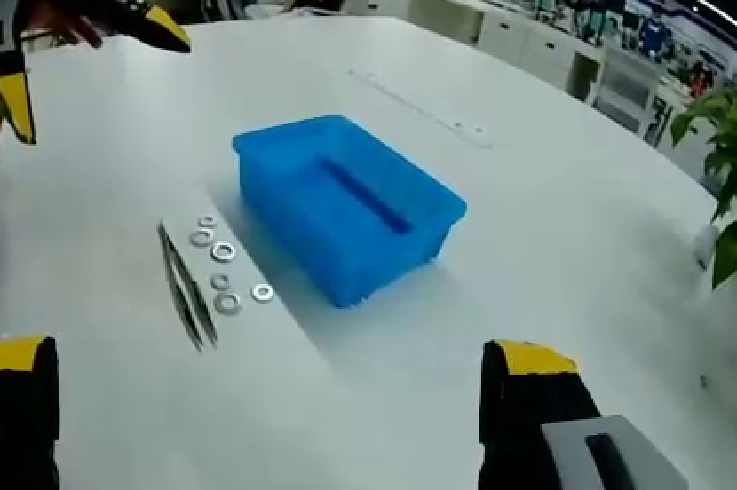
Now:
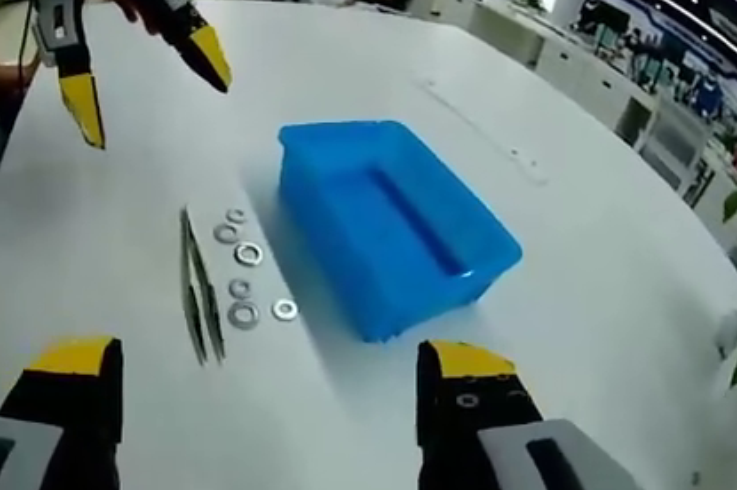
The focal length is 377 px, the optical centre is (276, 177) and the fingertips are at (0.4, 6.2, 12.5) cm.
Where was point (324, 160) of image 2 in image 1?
[275, 159]
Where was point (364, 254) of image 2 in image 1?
[321, 230]
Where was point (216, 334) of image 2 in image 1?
[207, 323]
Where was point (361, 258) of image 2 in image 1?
[319, 234]
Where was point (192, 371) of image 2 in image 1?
[191, 357]
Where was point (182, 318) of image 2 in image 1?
[174, 313]
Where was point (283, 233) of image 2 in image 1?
[250, 229]
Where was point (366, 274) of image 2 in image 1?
[329, 250]
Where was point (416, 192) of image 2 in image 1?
[364, 174]
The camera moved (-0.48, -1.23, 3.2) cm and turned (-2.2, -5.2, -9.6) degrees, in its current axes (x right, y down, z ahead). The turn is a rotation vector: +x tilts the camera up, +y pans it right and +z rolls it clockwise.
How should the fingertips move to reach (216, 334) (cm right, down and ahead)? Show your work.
Same point in image 1: (207, 323)
Lens distortion: small
Corrected for the turn = (207, 323) rotated by (2.2, 5.2, 9.6) degrees = (221, 294)
Disparity in y = 294 - 334 = -40 px
Pixels from centre = 294 - 177 = 117 px
Depth = (focal length × move down - pixels from centre × move ahead) / disparity = (377 × (-1.23) - 117 × 3.2) / (-40) = (-463.71 - 374.4) / (-40) = -838.11 / (-40) = 21.0 cm
Right of the camera ≈ -3.6 cm
Down from the camera ≈ 9.4 cm
Offset = (right, down, depth) - fingertips = (-3.6, 9.4, 21.0) - (0.4, 6.2, 12.5) = (-4.0, 3.2, 8.5) cm
If I closed now, would that point be between the fingertips? no
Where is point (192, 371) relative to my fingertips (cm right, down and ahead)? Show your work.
Same point in image 1: (191, 357)
Lens distortion: too large to triangulate
Depth ≈ 17.9 cm
Right of the camera ≈ -4.5 cm
Down from the camera ≈ 10.4 cm
Offset = (right, down, depth) - fingertips = (-4.5, 10.4, 17.9) - (0.4, 6.2, 12.5) = (-4.9, 4.2, 5.4) cm
If I closed now, would that point be between the fingertips? no
